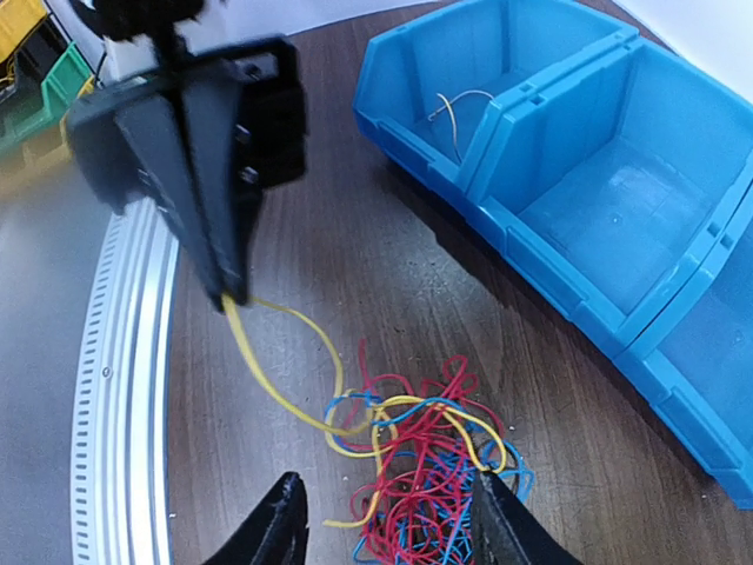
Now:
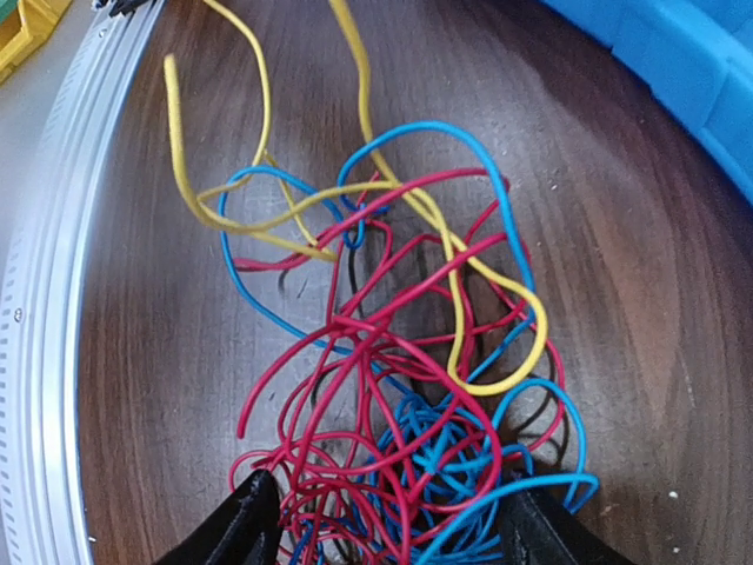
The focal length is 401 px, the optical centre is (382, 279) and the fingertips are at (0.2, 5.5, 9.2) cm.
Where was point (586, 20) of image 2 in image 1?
[452, 205]
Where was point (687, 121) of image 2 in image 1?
[500, 253]
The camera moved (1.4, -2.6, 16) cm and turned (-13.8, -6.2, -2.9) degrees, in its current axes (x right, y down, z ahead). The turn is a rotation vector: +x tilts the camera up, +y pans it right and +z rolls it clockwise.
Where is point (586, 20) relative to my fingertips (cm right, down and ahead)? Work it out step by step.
In image 1: (452, 205)
Lens distortion: too large to triangulate
Estimated depth ≈ 11.5 cm
Right of the camera ≈ 7.7 cm
Down from the camera ≈ -9.8 cm
Offset = (right, down, depth) − fingertips = (7.7, -9.8, 11.5) − (0.2, 5.5, 9.2) = (7.5, -15.3, 2.3) cm
If I closed now, would that point be between the fingertips? no
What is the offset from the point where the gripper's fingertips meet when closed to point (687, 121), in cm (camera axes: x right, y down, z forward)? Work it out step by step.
In image 1: (500, 253)
Lens distortion: too large to triangulate
Estimated depth ≈ 10.2 cm
Right of the camera ≈ 10.5 cm
Down from the camera ≈ -5.4 cm
Offset = (right, down, depth) − fingertips = (10.5, -5.4, 10.2) − (0.2, 5.5, 9.2) = (10.3, -10.9, 1.0) cm
If I closed now, would that point be between the fingertips? no
